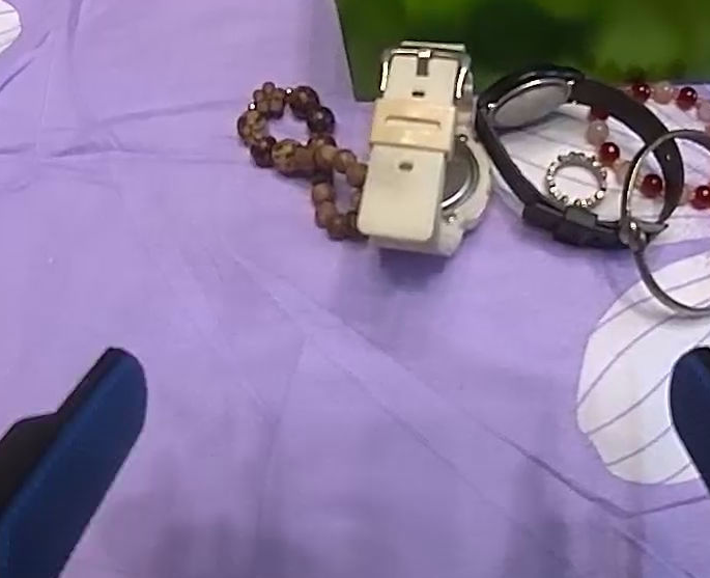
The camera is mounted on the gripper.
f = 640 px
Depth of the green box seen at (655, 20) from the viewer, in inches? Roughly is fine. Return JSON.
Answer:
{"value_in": 7}
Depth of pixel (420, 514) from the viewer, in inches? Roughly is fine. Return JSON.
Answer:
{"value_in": 7}
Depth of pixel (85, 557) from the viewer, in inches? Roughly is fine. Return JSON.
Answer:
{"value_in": 7}
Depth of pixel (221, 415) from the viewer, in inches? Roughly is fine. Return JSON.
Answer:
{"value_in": 8}
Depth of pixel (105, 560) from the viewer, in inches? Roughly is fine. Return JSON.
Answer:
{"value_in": 7}
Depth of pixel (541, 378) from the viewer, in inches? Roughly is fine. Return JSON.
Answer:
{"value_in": 7}
